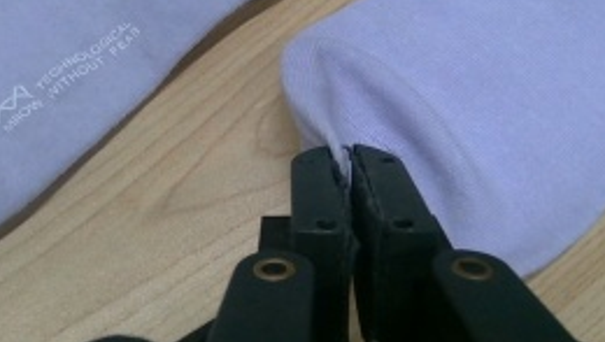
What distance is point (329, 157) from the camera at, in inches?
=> Maybe 3.9 in.
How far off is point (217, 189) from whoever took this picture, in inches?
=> Depth: 4.8 in.
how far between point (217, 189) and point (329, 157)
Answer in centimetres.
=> About 3.6 cm, straight-line.
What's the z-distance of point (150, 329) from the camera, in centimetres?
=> Depth: 11.2 cm.
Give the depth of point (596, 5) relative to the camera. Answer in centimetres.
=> That's 13.8 cm.
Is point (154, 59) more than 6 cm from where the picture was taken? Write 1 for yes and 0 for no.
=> 1
